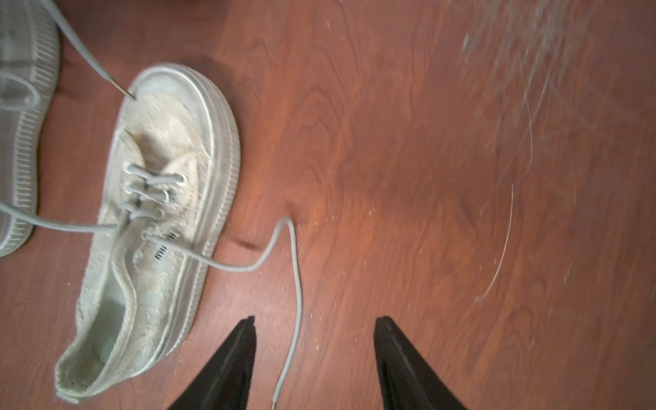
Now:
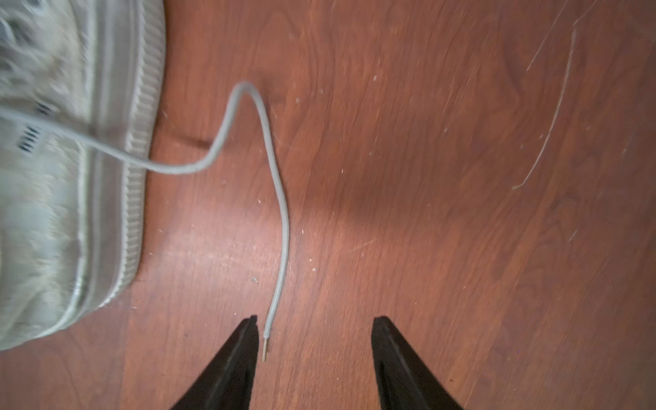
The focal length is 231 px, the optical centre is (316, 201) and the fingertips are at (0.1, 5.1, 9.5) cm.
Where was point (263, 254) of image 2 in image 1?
[280, 330]
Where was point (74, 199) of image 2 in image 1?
[174, 286]
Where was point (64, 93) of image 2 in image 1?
[183, 226]
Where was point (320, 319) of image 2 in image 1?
[319, 392]
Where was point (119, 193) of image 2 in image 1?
[193, 278]
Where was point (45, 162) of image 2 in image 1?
[165, 265]
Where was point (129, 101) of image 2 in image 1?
[212, 223]
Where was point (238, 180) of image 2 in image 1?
[269, 273]
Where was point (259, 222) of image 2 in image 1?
[280, 305]
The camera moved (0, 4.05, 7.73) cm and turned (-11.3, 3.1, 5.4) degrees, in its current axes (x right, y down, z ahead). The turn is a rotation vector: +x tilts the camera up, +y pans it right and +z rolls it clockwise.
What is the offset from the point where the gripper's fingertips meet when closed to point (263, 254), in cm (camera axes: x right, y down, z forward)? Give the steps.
Same point in image 1: (280, 330)
Lens distortion: small, but non-square pixels can throw off triangulation
Depth ≈ 17.7 cm
Right of the camera ≈ -4.1 cm
Down from the camera ≈ 3.8 cm
Offset = (right, down, depth) − fingertips = (-4.1, 3.8, 17.7) − (0.1, 5.1, 9.5) = (-4.2, -1.3, 8.2) cm
If I closed now, would that point be between the fingertips? no
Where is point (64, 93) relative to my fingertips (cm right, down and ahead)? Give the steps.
Same point in image 1: (183, 226)
Lens distortion: small
Without the rotation = (183, 226) rotated by (11.3, -3.1, -5.4) degrees = (168, 194)
Disparity in x = 168 − 64 = 104 px
Pixels from centre = 168 − 316 = -148 px
Depth = (focal length × move right − pixels from centre × move ahead) ÷ disparity = (231 × 0 − (-148) × 7.73) ÷ 104 = (0 − (-1144.04)) ÷ 104 = 1144.04 ÷ 104 = 11.0 cm
Right of the camera ≈ -12.1 cm
Down from the camera ≈ -4.8 cm
Offset = (right, down, depth) − fingertips = (-12.1, -4.8, 11.0) − (0.1, 5.1, 9.5) = (-12.2, -9.9, 1.5) cm
If I closed now, would that point be between the fingertips? no
